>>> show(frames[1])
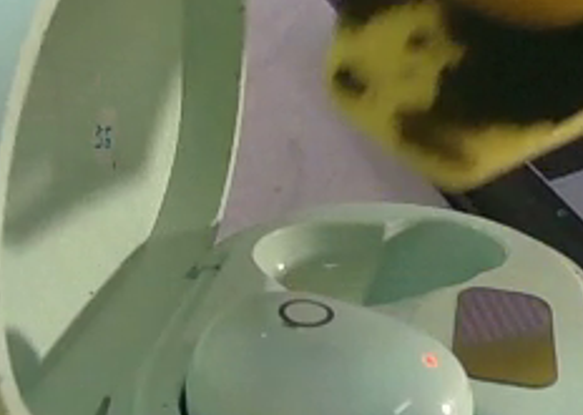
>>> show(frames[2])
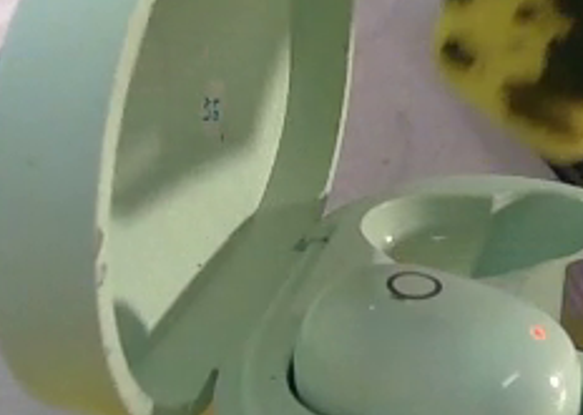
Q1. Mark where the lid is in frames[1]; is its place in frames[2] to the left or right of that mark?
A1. right

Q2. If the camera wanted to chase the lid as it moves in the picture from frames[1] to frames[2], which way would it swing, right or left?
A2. right

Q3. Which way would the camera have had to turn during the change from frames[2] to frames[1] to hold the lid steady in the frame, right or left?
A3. left

